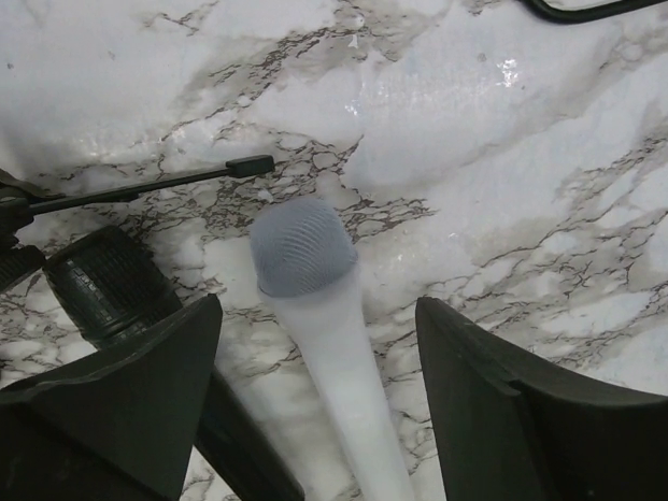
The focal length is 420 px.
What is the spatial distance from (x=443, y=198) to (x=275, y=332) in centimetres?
12.2

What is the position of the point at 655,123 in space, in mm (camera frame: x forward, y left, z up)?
(233, -181, 72)

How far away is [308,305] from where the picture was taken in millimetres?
211

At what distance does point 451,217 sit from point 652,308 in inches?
6.28

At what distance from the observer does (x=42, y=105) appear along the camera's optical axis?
0.637ft

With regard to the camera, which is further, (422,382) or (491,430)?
(422,382)

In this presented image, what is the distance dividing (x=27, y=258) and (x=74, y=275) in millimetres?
21

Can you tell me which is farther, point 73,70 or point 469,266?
point 469,266

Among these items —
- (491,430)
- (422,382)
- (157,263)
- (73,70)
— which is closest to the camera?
(491,430)

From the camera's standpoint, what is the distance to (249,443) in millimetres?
233

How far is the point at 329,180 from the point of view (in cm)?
22.1

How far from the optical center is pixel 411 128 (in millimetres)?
218

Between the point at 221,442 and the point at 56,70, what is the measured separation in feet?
0.65

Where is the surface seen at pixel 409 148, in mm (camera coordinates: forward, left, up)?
(221, -39, 53)

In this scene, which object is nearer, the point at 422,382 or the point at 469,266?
the point at 469,266

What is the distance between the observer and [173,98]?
0.20 metres

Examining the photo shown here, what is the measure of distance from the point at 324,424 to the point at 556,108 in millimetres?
230

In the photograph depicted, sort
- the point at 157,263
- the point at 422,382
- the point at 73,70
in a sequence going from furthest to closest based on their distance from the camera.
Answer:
the point at 422,382 > the point at 157,263 > the point at 73,70

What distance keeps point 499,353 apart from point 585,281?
20.7 centimetres

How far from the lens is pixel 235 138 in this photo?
209mm

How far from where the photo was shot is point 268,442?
25.0 cm

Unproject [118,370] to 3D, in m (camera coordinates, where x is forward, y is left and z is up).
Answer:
(0.082, 0.042, -0.024)

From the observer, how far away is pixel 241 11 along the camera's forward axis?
0.630ft
